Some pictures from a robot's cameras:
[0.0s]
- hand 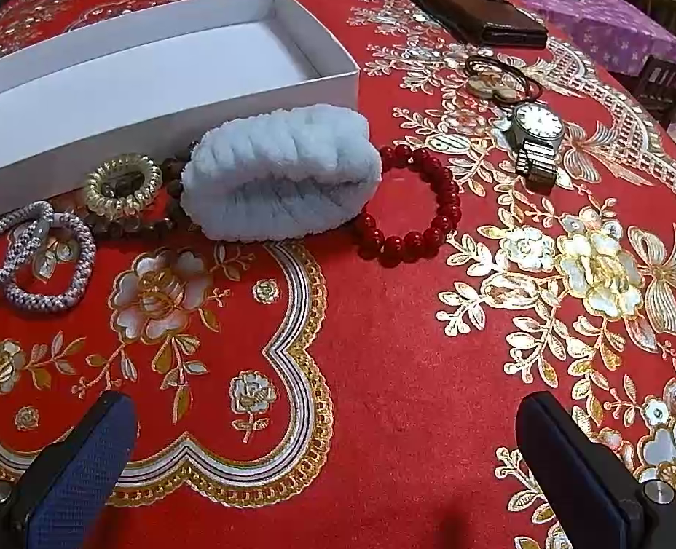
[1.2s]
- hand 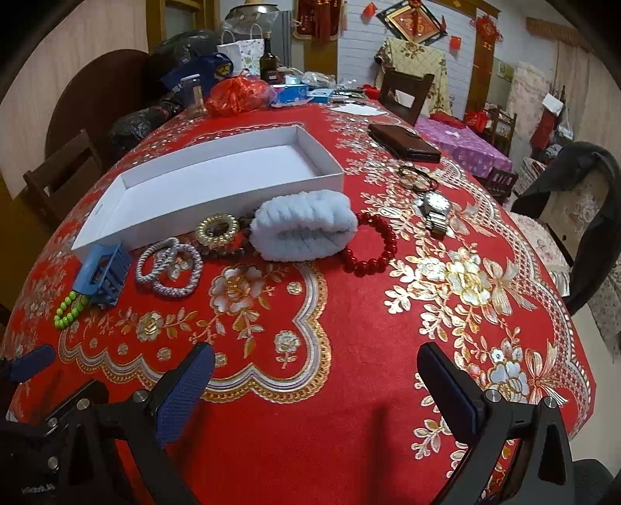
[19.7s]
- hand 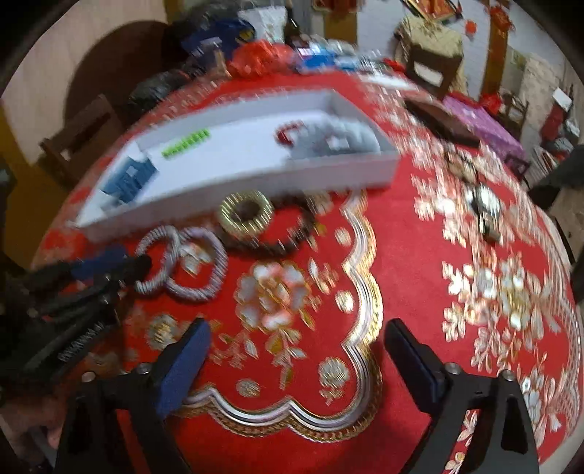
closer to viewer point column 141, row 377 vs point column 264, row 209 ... Point column 141, row 377
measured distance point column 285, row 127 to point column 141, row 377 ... 28 cm
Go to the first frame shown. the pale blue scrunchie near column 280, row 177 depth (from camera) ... 17 cm
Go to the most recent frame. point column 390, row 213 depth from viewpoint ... 17 cm
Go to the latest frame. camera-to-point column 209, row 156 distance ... 24 cm
